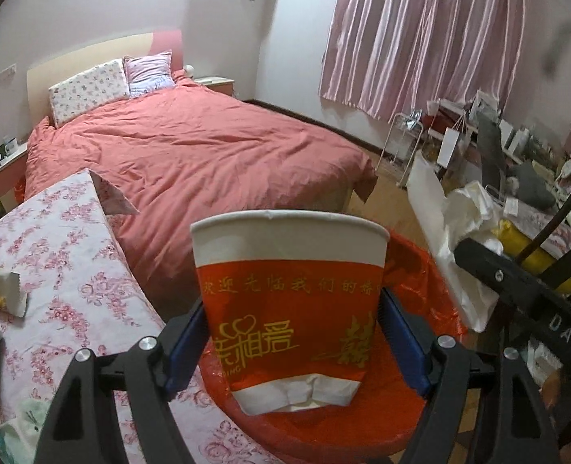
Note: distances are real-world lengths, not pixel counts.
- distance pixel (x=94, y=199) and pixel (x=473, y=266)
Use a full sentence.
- distance from pixel (x=94, y=199) to pixel (x=473, y=266) is roughly 39.3 cm
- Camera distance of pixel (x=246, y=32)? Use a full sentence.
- Pixel (x=246, y=32) appears at a camera distance of 211.0 cm.
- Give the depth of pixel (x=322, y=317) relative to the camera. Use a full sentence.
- The distance from the camera to pixel (x=322, y=317) is 8.9 cm.
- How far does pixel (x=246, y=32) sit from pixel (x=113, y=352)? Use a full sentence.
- Between pixel (x=113, y=352) and pixel (x=246, y=32), the distance is 307.6 cm.
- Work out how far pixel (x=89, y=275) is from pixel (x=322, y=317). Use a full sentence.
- The vector from pixel (x=89, y=275) to pixel (x=322, y=317) has a length of 22.2 cm.
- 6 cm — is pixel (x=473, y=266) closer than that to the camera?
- No
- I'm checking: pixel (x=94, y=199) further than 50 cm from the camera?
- No
